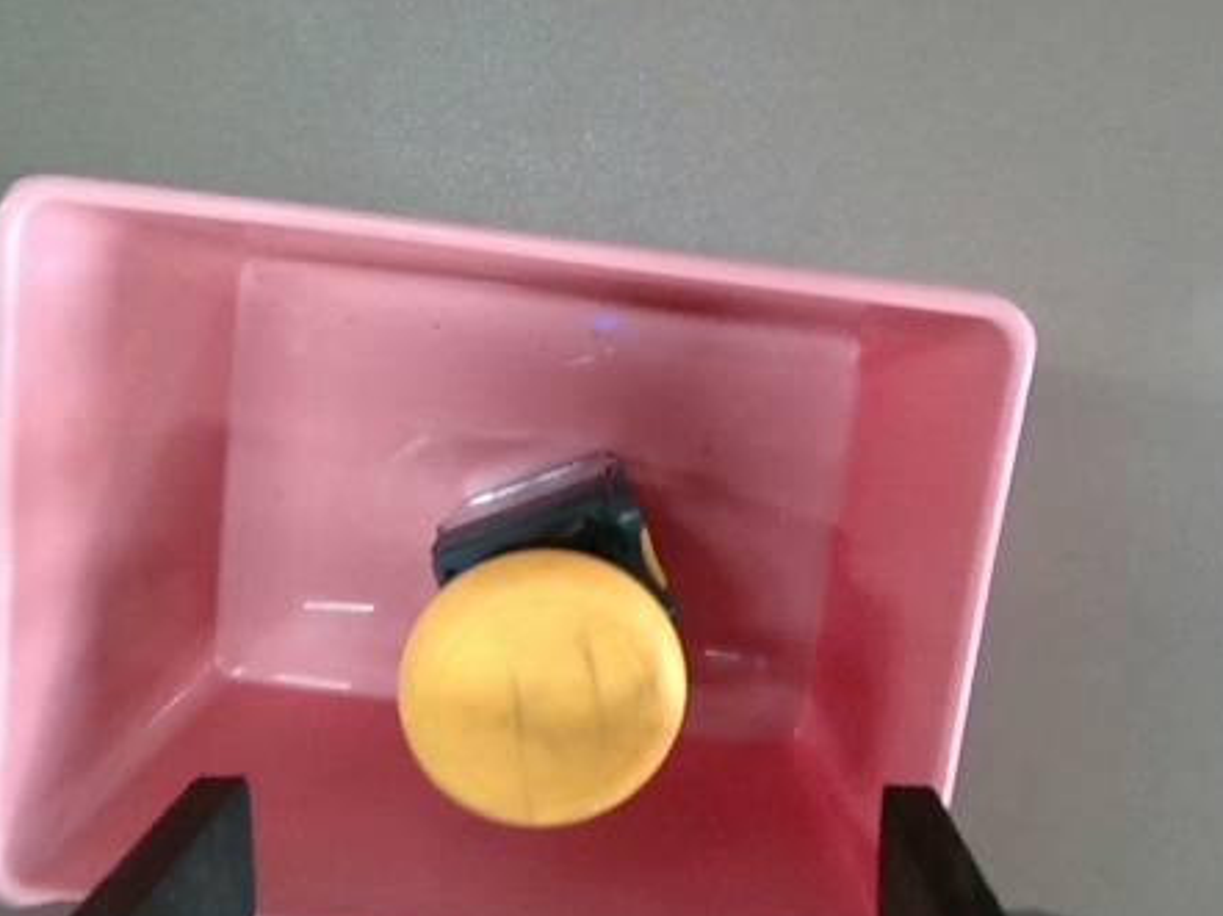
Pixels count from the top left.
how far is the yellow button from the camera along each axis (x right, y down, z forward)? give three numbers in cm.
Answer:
-1.4, 3.3, 14.2
